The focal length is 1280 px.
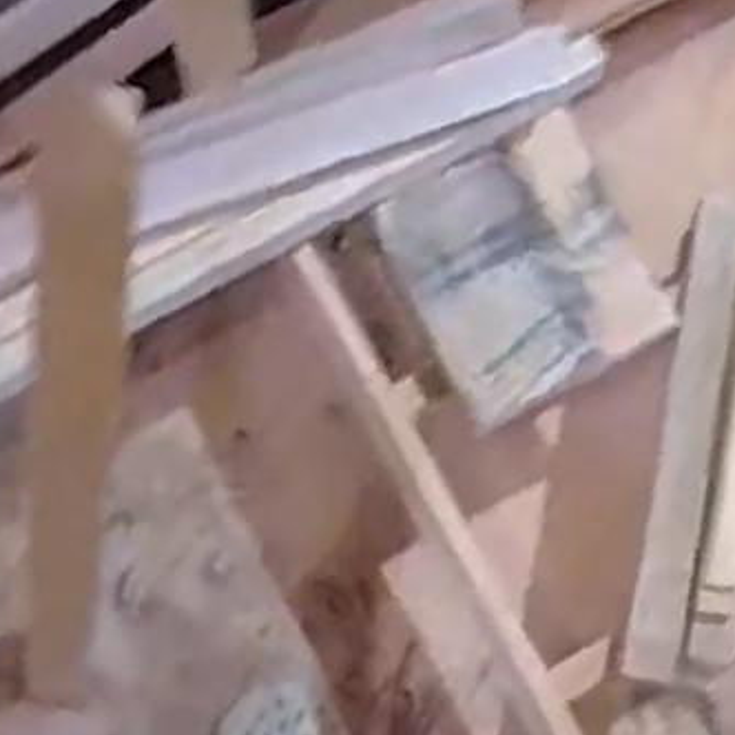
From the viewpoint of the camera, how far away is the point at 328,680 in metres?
1.385

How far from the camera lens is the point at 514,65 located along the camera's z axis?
1.163 m

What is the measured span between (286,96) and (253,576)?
0.543 meters

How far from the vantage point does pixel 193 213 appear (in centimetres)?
113.2

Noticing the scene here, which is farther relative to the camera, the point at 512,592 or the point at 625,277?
the point at 512,592

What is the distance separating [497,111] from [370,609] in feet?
1.853

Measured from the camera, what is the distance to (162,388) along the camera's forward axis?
1419 mm

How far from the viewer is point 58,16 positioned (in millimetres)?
1227

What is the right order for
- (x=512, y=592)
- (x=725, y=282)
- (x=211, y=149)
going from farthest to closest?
(x=512, y=592) → (x=725, y=282) → (x=211, y=149)

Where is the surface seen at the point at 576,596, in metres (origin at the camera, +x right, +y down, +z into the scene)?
(0.222, 0.244, 1.367)

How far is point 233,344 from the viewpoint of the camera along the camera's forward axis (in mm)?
1427

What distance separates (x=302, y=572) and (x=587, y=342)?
42.6 cm

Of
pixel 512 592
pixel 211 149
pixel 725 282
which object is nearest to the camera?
pixel 211 149

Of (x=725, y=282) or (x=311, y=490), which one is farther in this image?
(x=311, y=490)

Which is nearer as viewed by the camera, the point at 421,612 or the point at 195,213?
the point at 195,213

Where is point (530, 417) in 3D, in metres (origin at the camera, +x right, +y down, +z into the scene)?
(0.183, 0.056, 1.446)

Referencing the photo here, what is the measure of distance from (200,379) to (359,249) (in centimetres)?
24.0

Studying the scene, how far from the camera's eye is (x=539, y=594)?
1.383 metres

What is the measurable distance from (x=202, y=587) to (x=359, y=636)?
0.181 metres

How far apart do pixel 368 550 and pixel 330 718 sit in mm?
186

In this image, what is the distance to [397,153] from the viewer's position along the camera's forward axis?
45.09 inches

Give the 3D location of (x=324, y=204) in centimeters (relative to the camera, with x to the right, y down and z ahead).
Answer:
(-3.9, -14.6, 115.0)

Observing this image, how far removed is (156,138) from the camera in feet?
3.701
